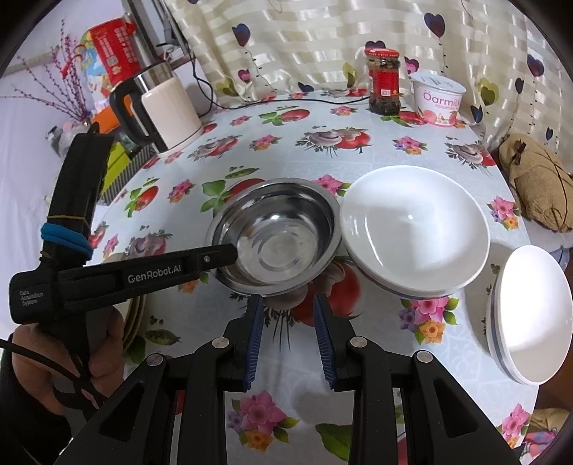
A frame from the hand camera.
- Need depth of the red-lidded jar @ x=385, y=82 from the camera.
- Around 28.6 cm.
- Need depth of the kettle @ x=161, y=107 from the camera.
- Around 36.9 cm.
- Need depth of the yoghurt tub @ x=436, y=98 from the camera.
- Around 25.2 cm.
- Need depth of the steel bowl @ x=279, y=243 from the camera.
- Around 20.7 cm.
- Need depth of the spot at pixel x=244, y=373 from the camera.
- Around 6.7 cm.
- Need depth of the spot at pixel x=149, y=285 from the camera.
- Around 9.1 cm.
